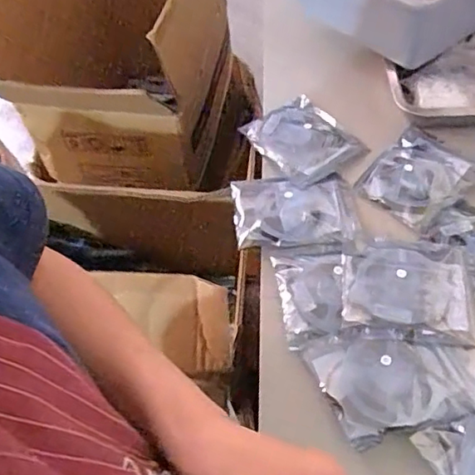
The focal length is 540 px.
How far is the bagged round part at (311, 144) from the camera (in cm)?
75.9
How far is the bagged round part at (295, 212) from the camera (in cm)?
67.4
